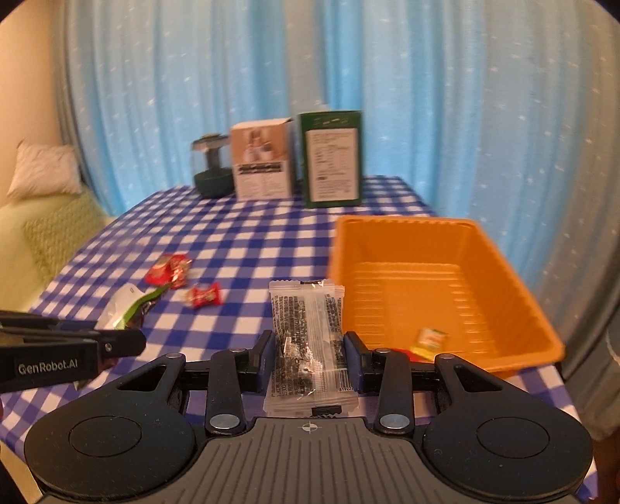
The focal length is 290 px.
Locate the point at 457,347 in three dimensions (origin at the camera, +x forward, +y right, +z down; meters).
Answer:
(0.275, 0.159, 0.084)

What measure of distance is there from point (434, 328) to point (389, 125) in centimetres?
65.1

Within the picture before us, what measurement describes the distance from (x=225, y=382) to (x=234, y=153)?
648 mm

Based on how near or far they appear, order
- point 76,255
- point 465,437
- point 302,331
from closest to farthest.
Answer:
1. point 465,437
2. point 302,331
3. point 76,255

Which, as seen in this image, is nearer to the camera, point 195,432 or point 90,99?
point 195,432

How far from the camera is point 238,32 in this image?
68.2 cm

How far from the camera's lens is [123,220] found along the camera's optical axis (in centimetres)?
65.4

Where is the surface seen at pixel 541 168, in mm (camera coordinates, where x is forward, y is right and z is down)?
(652, 729, -314)

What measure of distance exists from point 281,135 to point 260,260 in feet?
1.05

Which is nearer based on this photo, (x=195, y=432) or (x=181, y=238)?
(x=195, y=432)

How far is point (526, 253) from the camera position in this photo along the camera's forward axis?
829 millimetres

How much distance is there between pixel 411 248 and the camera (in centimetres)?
40.1

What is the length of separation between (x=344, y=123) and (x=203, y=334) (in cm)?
44.6

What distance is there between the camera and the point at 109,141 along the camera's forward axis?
106.3 cm

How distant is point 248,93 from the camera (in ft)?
2.68

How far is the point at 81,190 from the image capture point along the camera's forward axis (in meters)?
1.13

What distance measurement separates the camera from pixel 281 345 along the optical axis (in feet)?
0.44

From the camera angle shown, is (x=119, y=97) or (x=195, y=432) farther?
(x=119, y=97)

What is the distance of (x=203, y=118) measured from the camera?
2.962 ft

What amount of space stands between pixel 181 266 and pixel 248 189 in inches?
12.90

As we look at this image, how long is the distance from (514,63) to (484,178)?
1.267 ft

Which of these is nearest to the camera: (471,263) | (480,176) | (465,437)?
(465,437)

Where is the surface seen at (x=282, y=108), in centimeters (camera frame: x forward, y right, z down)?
(87.0, -8.8, -53.9)
